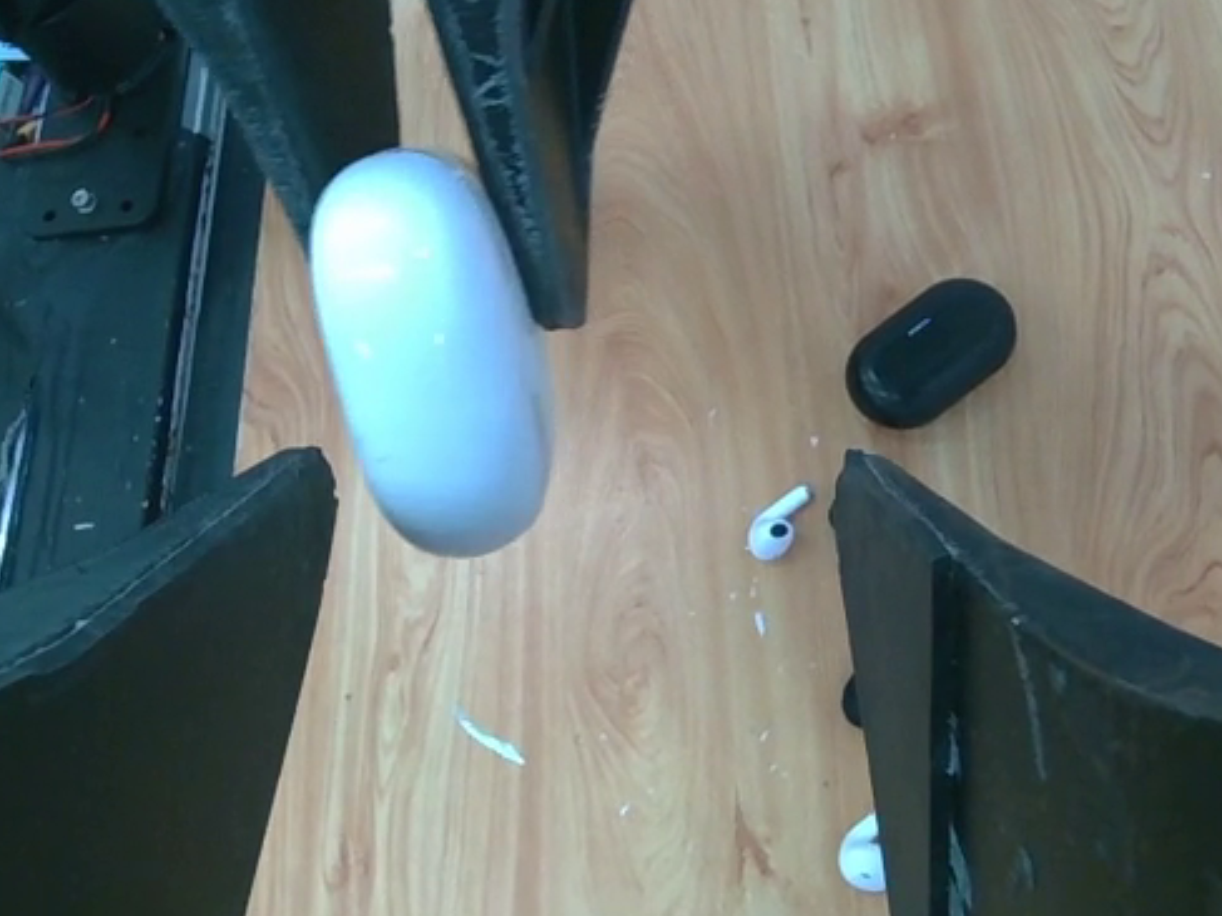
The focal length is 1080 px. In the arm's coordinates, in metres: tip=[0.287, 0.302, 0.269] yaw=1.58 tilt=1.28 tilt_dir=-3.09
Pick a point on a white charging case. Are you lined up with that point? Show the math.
White charging case: pixel (422, 307)
Where the gripper would land if lowered straight down: (571, 482)
Error right in the image ≈ -0.012 m
Error up in the image ≈ 0.012 m
Image right, in the arm's axes = (cos(yaw), sin(yaw)) = (cos(1.58), sin(1.58)) = (-0.009, 1.000)
Image up, in the arm's axes = (-sin(yaw), cos(yaw)) = (-1.000, -0.009)
Move = error right × image right + error up × image up = -0.012 × (-0.009, 1.000) + 0.012 × (-1.000, -0.009) = (-0.012, -0.012) m
New position = tip + move = (0.287, 0.302) + (-0.012, -0.012) = (0.275, 0.290) m
Distance to move = √((-0.012)² + (-0.012)²) = 0.017 m
Lined up (within 0.02 m)? 0.017 < 0.02, so yes
